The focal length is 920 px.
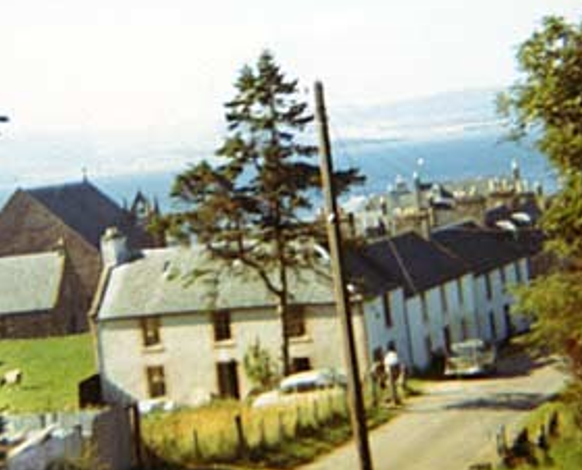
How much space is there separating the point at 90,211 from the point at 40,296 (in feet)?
48.4

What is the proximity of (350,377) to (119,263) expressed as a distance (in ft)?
67.1

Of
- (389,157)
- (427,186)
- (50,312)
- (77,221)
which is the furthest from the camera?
(427,186)

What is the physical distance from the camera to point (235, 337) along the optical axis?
32.5 meters

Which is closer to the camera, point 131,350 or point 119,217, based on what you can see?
point 131,350

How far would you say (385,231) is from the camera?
43427 millimetres

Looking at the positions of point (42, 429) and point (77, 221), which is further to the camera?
point (77, 221)

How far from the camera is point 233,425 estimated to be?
82.2 feet

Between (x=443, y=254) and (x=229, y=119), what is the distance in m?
16.5

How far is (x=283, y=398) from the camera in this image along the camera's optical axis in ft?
97.1

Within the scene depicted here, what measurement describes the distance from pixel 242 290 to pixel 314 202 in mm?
4334

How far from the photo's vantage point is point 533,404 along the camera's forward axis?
30895 millimetres

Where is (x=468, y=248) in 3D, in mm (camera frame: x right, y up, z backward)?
(8220, -634, -44432)

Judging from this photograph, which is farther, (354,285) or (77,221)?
(77,221)

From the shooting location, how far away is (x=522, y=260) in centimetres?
4756

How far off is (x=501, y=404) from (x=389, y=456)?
7689mm

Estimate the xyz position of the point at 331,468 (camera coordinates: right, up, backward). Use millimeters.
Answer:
(994, -5905, -23624)

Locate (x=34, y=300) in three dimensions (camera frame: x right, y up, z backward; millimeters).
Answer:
(-8539, -2189, -30095)

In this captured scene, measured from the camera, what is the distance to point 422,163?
23685mm

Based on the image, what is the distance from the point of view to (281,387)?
30.9m

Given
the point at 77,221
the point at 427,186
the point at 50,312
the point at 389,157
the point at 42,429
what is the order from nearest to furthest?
the point at 389,157 < the point at 42,429 < the point at 50,312 < the point at 77,221 < the point at 427,186

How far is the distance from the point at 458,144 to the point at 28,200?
1028 inches

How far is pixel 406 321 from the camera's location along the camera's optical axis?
3689cm
